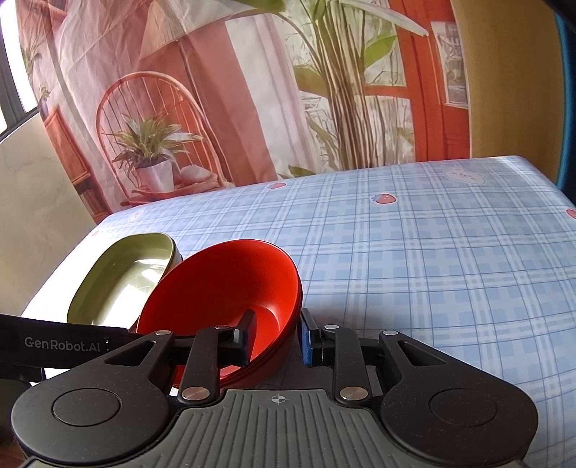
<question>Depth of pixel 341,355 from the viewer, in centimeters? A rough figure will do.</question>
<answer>~7 cm</answer>
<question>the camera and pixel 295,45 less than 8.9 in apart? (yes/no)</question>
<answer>no</answer>
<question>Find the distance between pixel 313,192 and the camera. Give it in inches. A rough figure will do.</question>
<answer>~15 in</answer>
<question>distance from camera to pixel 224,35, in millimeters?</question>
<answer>~372 mm</answer>
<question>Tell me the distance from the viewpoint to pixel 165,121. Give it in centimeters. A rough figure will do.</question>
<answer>~54 cm</answer>
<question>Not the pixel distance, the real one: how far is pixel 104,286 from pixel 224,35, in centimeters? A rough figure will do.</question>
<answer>~47 cm</answer>
